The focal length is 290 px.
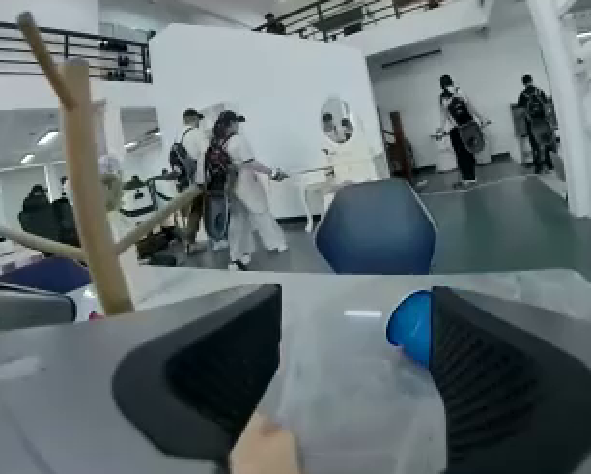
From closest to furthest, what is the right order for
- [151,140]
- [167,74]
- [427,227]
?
[427,227], [167,74], [151,140]

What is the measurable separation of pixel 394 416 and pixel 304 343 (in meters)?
0.176

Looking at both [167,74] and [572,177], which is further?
[167,74]

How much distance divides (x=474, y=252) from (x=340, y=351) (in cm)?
201.0

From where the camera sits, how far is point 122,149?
462.2 cm

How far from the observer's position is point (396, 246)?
3.352 feet

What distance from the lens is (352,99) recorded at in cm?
311.7

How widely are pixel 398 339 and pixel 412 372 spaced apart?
39 mm

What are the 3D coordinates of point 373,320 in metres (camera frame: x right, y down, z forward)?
(0.107, 0.122, 0.419)

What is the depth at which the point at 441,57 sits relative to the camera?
4.005m

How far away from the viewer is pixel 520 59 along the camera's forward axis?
3.327m

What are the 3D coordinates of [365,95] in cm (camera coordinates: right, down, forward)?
(79.2, -161.2, 302.6)

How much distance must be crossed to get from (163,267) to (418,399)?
0.823m

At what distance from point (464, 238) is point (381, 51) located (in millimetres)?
3426

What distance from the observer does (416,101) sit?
14.959ft

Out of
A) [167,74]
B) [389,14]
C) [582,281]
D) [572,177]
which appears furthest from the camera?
[167,74]

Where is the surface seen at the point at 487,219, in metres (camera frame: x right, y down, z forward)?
(1.758, -0.074, 2.374)

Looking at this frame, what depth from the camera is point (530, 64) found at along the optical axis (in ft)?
10.759

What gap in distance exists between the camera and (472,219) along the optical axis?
250.7 centimetres

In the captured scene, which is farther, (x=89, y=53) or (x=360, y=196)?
(x=89, y=53)

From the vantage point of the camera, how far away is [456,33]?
141.51 inches

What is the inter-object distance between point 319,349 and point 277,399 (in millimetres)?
91

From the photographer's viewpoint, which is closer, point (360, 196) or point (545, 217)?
point (360, 196)
